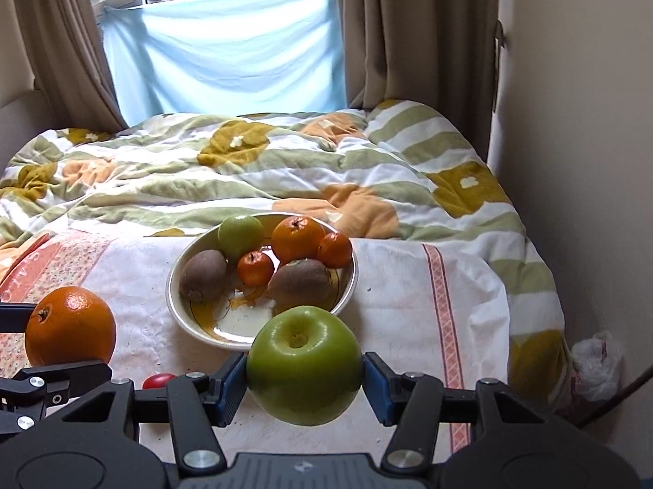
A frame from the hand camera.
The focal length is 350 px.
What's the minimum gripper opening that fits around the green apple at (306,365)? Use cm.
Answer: 4.3 cm
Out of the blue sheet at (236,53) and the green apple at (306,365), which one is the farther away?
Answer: the blue sheet
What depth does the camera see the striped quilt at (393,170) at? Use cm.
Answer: 82.1 cm
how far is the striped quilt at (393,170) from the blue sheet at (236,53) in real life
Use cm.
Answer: 102.1 cm
